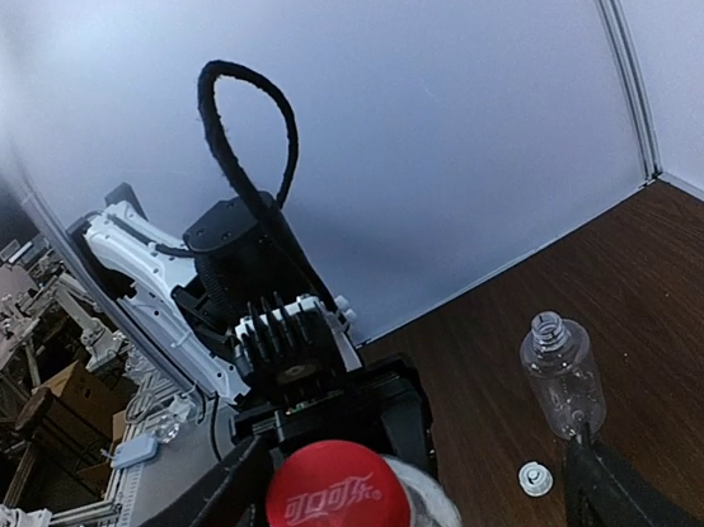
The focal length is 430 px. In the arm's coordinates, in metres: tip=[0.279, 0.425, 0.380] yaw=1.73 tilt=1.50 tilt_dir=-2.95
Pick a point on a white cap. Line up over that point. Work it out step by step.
White cap: pixel (534, 476)
Going straight down, the gripper lands: below the image
Error right in the image ≈ -0.017 m
Error up in the image ≈ 0.163 m
Image right, in the arm's axes = (cos(yaw), sin(yaw)) = (cos(1.73), sin(1.73)) = (-0.159, 0.987)
Image up, in the arm's axes = (-sin(yaw), cos(yaw)) = (-0.987, -0.159)
Move = error right * image right + error up * image up = -0.017 * (-0.159, 0.987) + 0.163 * (-0.987, -0.159) = (-0.158, -0.043) m
Target = tip + move = (0.279, 0.425) + (-0.158, -0.043) = (0.121, 0.382) m
Distance to move = sqrt((-0.158)^2 + (-0.043)^2) = 0.164 m
Lined up already (within 0.02 m)? 0.164 >= 0.02, so no
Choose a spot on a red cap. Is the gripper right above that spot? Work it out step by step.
Red cap: pixel (336, 492)
Going straight down, the gripper lands: below the image
Error right in the image ≈ -0.012 m
Error up in the image ≈ -0.012 m (measured in the arm's xy plane; from this camera angle, the point appears above the landing spot)
Image right, in the arm's axes = (cos(yaw), sin(yaw)) = (cos(1.73), sin(1.73)) = (-0.159, 0.987)
Image up, in the arm's axes = (-sin(yaw), cos(yaw)) = (-0.987, -0.159)
Move = error right * image right + error up * image up = -0.012 * (-0.159, 0.987) + (-0.012) * (-0.987, -0.159) = (0.014, -0.010) m
Target = tip + move = (0.279, 0.425) + (0.014, -0.010) = (0.293, 0.415) m
Distance to move = sqrt(0.014^2 + (-0.010)^2) = 0.017 m
Lined up (within 0.02 m)? 0.017 < 0.02, so yes
